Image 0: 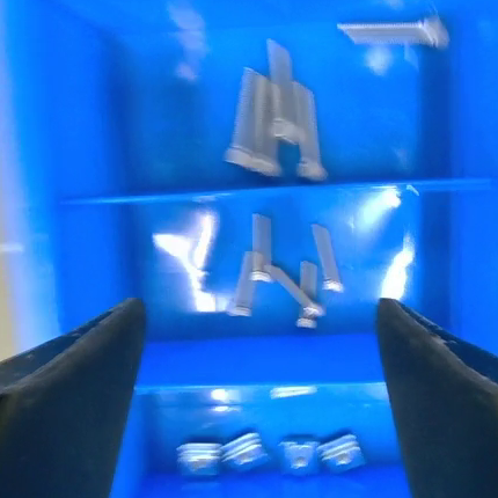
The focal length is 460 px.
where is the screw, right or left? right
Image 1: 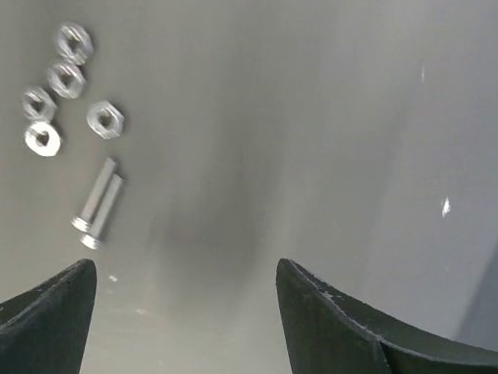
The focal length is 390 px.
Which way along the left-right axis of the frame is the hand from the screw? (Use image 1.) right
